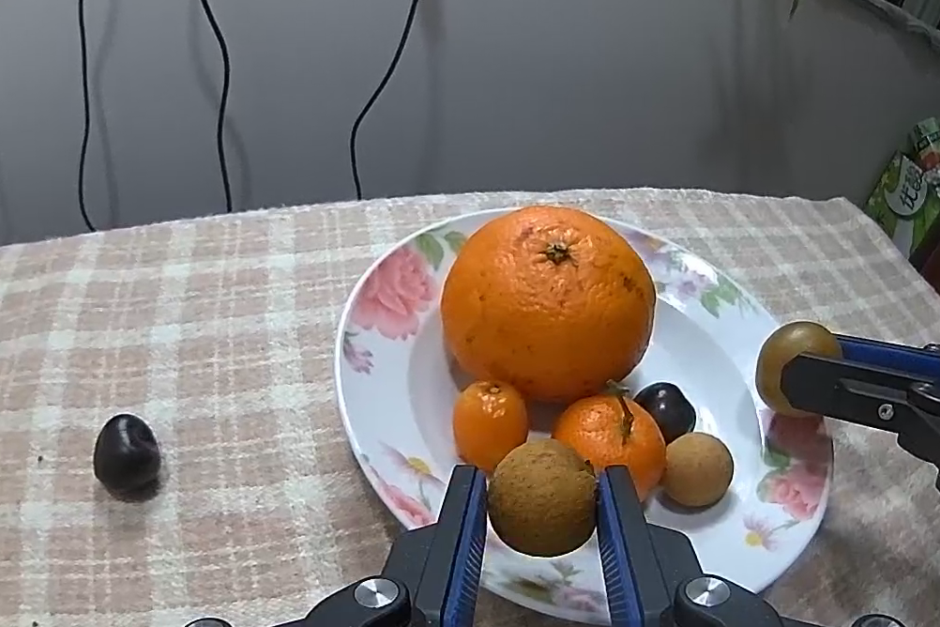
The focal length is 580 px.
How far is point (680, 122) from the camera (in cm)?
55.2
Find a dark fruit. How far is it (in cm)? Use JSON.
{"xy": [128, 458], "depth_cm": 13.8}
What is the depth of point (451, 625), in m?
0.08
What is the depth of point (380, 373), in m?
0.17
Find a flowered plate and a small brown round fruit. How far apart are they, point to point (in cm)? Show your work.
Flowered plate: at (399, 382), depth: about 17.9 cm
Small brown round fruit: at (544, 483), depth: about 11.9 cm
Gap in the image plane: about 4.9 cm
Depth gap = 17.9 - 11.9 = 6.0 cm
Straight-line distance = sqrt(gap in the image plane^2 + depth gap^2) = sqrt(4.9^2 + 6.0^2) = 7.7 cm
